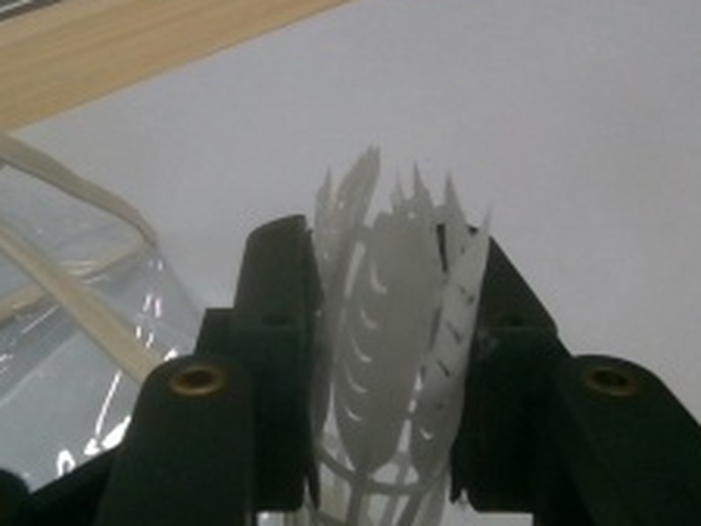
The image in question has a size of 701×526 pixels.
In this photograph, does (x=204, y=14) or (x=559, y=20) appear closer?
(x=204, y=14)

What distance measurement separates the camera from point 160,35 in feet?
1.519

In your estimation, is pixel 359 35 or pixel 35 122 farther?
pixel 359 35

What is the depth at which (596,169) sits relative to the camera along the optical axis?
483 millimetres

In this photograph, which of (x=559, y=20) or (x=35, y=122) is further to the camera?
(x=559, y=20)

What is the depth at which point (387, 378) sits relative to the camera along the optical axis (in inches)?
3.44

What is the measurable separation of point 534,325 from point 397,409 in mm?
20

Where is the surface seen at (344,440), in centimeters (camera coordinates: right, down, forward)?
(-0.1, 2.3, 8.7)

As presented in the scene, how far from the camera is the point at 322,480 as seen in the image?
8.7 cm

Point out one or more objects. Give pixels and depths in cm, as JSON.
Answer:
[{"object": "shuttlecock", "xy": [394, 328], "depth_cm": 8.9}]

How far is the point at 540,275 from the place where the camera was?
1.428 ft

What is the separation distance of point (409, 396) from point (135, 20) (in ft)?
1.482

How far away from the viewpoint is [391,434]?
8.7 cm

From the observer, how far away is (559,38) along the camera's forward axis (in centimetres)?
52.7

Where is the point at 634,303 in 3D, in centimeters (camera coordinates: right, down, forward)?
(17.9, 2.5, 44.4)

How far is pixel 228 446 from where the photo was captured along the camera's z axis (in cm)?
6.2

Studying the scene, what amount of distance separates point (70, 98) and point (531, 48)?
337mm

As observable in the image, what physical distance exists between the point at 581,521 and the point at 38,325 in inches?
13.02
